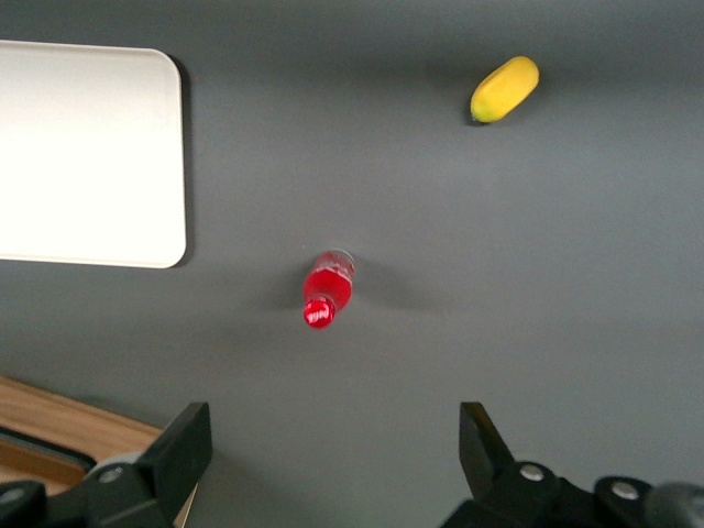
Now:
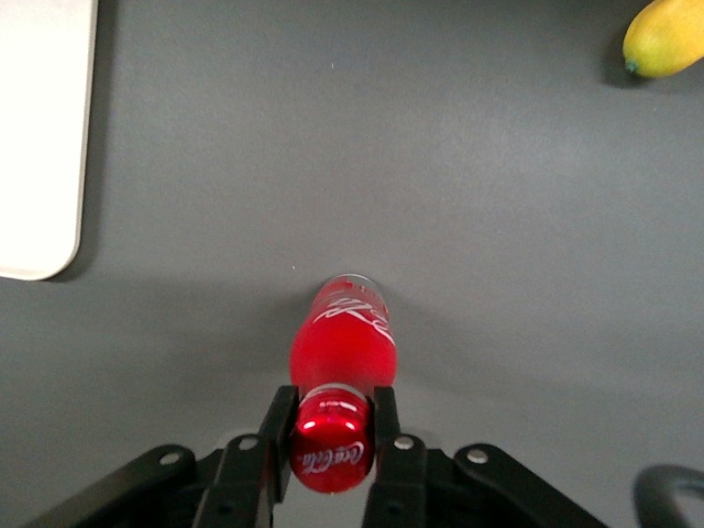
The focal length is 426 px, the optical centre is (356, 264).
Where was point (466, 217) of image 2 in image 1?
[395, 209]
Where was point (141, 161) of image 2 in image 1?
[214, 198]
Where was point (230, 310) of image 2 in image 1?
[271, 274]
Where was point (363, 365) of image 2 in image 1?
[332, 288]
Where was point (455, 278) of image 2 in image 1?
[393, 244]
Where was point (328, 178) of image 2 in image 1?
[316, 196]
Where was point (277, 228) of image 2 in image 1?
[291, 226]
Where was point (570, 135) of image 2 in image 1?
[449, 157]
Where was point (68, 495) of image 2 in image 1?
[196, 382]
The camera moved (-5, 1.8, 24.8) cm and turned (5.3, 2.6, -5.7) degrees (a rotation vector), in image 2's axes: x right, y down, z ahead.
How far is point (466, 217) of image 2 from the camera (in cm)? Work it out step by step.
Same point in image 1: (395, 209)
Lens distortion: small
With the camera's turn undone = (395, 209) rotated by (-5.3, -2.6, 5.7) degrees = (379, 252)
Shift in x = 379 - 466 = -87 px
Pixels from centre = 379 - 356 = 23 px
Depth = (focal length × move right - pixels from centre × move ahead) / shift = (426 × (-5) - 23 × 24.8) / (-87) = (-2130 - 570.4) / (-87) = -2700.4 / (-87) = 31.0 cm
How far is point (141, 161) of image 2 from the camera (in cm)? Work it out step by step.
Same point in image 1: (214, 198)
Lens distortion: small
With the camera's turn undone = (214, 198) rotated by (-5.3, -2.6, 5.7) degrees = (199, 222)
Shift in y = 222 - 161 = 61 px
Pixels from centre = 222 - 264 = -42 px
Depth = (focal length × move down - pixels from centre × move ahead) / shift = (426 × 1.8 - (-42) × 24.8) / 61 = (766.8 - (-1041.6)) / 61 = 1808.4 / 61 = 29.6 cm
